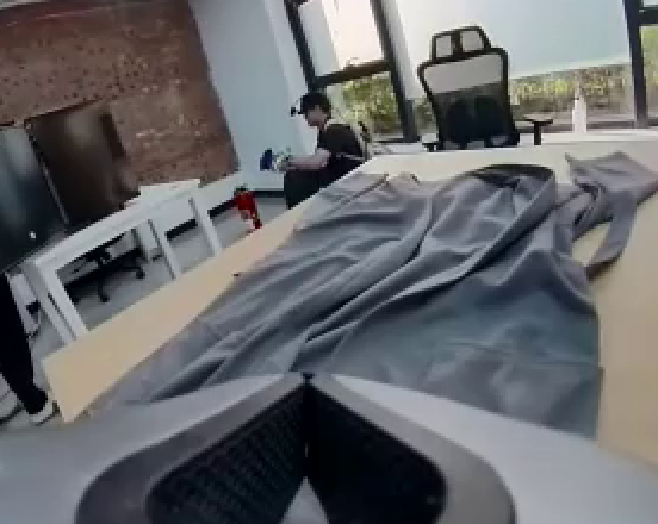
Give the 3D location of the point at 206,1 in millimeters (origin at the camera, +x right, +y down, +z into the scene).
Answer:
(-1222, -2549, 2844)

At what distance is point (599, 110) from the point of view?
1.830m

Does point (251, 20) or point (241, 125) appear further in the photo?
point (241, 125)

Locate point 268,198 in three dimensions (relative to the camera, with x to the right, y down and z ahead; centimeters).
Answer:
(-63.4, -65.2, 365.7)

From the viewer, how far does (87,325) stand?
2124mm

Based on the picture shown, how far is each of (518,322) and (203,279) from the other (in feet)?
1.622

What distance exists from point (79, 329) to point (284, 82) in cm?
252.4

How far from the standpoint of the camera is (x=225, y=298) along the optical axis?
497mm

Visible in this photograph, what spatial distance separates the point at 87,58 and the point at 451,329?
3.540 metres

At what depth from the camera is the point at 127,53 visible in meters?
2.673

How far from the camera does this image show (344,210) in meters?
0.637

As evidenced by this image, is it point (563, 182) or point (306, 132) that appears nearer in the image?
point (563, 182)

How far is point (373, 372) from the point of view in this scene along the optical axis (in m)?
0.333

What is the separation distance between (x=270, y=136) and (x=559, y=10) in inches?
102.78

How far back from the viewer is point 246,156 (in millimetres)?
3663

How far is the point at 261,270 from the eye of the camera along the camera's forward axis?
0.531 m

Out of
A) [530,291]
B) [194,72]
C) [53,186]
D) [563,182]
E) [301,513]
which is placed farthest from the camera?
[194,72]

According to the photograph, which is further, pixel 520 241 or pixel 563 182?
pixel 563 182

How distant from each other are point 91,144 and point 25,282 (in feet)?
6.366

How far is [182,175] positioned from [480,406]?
3607 millimetres

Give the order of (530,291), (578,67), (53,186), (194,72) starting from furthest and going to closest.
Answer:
(194,72) > (578,67) > (53,186) > (530,291)

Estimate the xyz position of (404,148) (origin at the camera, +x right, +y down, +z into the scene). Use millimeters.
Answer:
(582, -855, 2613)

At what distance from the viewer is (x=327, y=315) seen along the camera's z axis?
1.369 ft
